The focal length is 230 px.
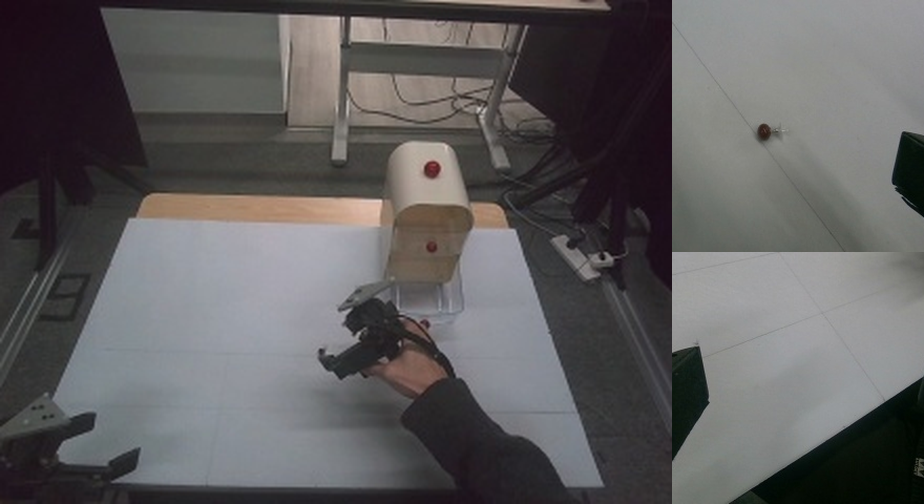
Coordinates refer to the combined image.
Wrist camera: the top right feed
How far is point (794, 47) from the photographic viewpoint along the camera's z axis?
0.604ft

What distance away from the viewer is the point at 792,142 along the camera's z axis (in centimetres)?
15.6

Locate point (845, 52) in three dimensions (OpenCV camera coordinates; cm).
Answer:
(3.6, -5.7, 18.6)

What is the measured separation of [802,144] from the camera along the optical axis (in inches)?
6.13

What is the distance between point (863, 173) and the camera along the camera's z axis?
0.500 feet

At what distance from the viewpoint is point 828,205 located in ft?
0.470

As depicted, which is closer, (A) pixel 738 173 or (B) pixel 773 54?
(A) pixel 738 173

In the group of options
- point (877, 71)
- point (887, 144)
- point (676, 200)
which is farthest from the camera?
point (877, 71)

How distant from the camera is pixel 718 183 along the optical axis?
14.1 cm

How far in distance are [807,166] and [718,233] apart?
0.069m

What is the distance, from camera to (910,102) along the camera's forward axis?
17.4 cm

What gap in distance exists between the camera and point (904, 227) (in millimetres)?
143

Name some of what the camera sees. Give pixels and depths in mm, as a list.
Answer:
- small dark red bead (763,130): 149 mm

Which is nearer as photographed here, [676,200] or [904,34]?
[676,200]

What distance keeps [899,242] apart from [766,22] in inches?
7.18

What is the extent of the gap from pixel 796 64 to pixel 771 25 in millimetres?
44

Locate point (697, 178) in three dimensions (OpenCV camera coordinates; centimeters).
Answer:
(-6.5, 3.5, 14.1)

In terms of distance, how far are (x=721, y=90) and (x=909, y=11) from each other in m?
0.168
